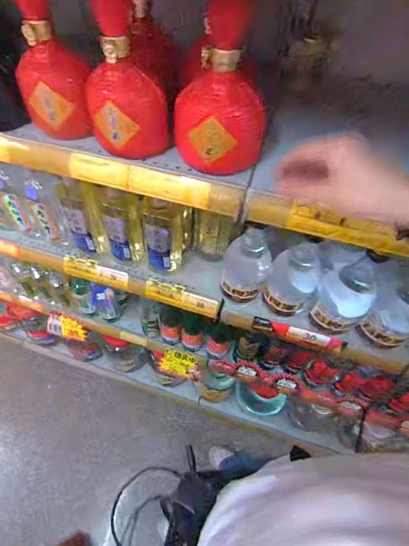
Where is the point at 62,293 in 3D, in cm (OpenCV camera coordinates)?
(-45.7, 6.6, 102.1)

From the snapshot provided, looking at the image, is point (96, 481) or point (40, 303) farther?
point (96, 481)

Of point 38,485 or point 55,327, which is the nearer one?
point 55,327

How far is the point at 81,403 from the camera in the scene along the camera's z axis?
148.9 centimetres

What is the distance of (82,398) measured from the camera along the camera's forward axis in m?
1.492

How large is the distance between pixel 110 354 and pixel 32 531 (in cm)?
76.5

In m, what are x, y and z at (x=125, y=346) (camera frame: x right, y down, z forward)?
(-0.324, 0.299, 1.322)

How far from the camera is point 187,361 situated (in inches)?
40.26

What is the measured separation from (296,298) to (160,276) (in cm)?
28.8

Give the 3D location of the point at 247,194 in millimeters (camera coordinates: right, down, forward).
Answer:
(52, -100, 429)

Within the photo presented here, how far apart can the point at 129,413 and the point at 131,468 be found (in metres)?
0.227

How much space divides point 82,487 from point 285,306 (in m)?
1.315

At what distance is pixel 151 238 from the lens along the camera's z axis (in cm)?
66.0

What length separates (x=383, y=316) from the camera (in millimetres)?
637

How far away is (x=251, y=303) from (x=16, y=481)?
4.558ft

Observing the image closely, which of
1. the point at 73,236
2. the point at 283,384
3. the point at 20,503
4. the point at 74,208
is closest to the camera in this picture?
the point at 74,208

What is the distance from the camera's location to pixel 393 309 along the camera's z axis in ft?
2.061

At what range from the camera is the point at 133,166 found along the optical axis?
0.445m

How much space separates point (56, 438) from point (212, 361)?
3.125 ft

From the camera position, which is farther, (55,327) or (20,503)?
(20,503)

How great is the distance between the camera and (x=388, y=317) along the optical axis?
2.087 ft

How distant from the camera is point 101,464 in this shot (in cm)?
143.1

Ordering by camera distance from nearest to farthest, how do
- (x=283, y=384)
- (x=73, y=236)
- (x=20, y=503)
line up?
1. (x=73, y=236)
2. (x=283, y=384)
3. (x=20, y=503)
